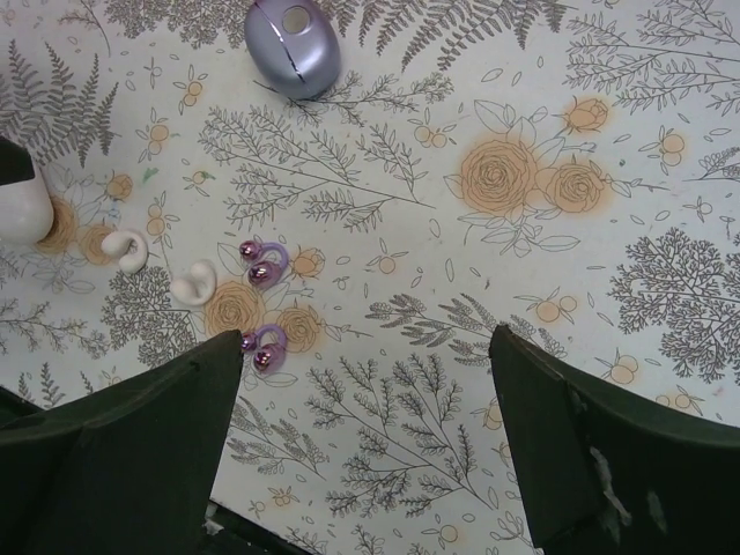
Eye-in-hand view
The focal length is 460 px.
What's the camera depth reading for point (x=657, y=374)?
Somewhere near 22.6 cm.
Work out how far point (x=437, y=339) is from the camera's viewpoint.
The depth is 24.9 cm.
What distance is point (x=235, y=463) from the camera at?
26.8 cm.
What's the range from the camera to point (x=324, y=375)?
Point (x=324, y=375) sits about 26.0 cm away.
Of point (x=618, y=510) and point (x=380, y=46), which lies nearer to the camera?
Pretty sure it's point (x=618, y=510).
what is distance of point (x=273, y=98) to the camera
27.7 cm from the camera.
What's the straight distance from point (x=273, y=98) over to point (x=324, y=375)?
About 16.9 cm apart.
